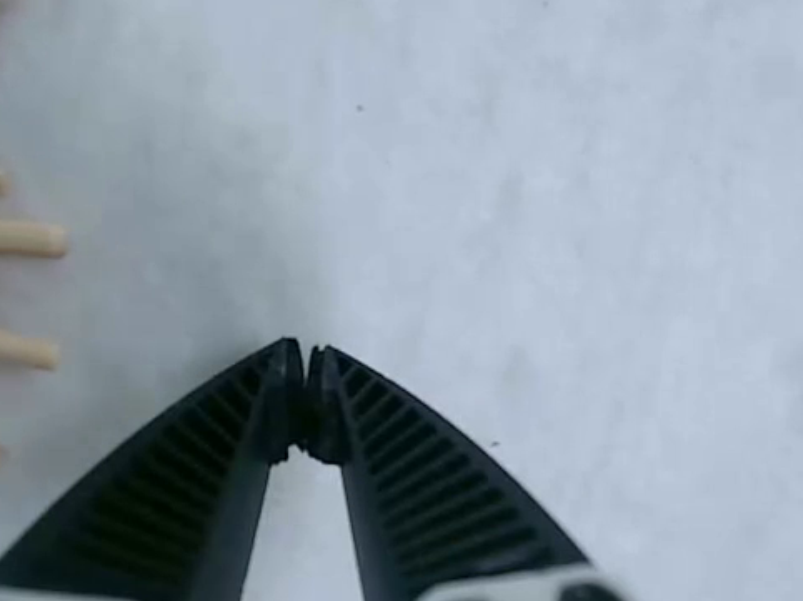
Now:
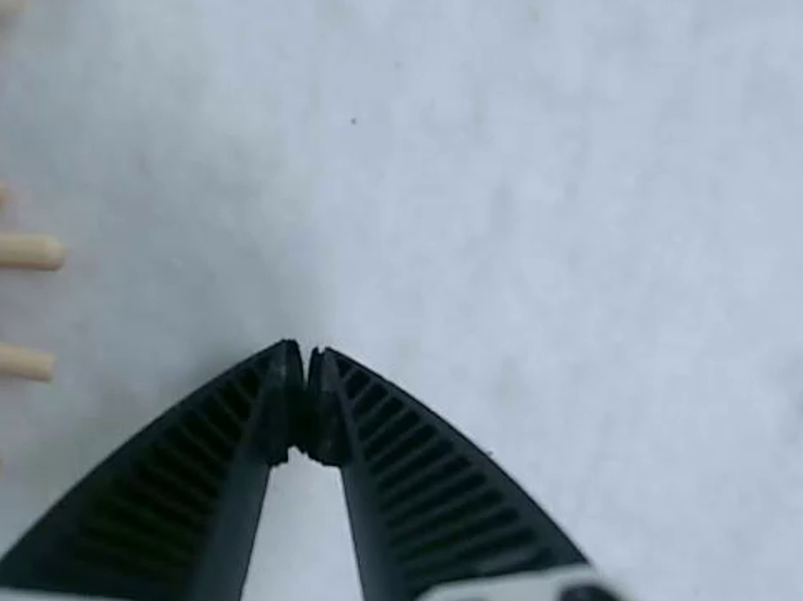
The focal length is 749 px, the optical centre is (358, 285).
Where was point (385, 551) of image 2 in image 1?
on the gripper
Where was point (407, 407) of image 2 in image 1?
on the gripper
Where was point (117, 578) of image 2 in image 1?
on the gripper
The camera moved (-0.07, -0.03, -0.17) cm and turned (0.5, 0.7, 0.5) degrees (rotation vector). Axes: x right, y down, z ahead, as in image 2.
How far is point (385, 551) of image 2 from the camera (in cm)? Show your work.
In image 1: it moves with the camera, so can't triangulate
Depth by eye ≈ 9.0 cm
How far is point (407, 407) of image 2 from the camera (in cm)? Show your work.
In image 1: it moves with the camera, so can't triangulate
Depth by eye ≈ 11.4 cm
